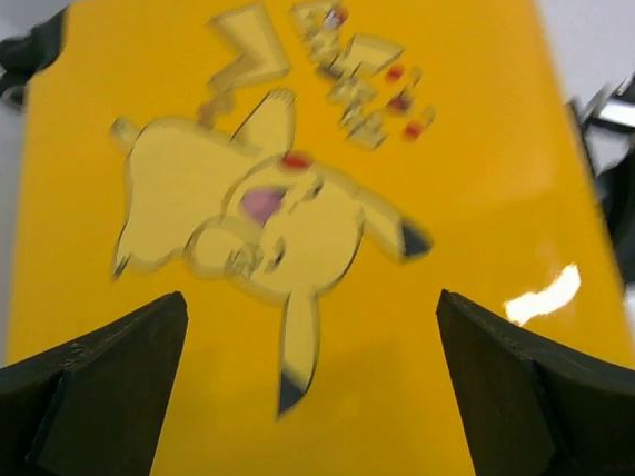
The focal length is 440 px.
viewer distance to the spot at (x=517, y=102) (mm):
252
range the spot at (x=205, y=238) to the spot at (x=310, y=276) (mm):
71
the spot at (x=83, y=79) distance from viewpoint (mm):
324
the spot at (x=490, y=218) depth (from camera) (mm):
235
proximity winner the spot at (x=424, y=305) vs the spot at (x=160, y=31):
spot at (x=424, y=305)
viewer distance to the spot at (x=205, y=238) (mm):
267
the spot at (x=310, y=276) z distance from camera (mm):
246
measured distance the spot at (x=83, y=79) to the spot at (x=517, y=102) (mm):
299
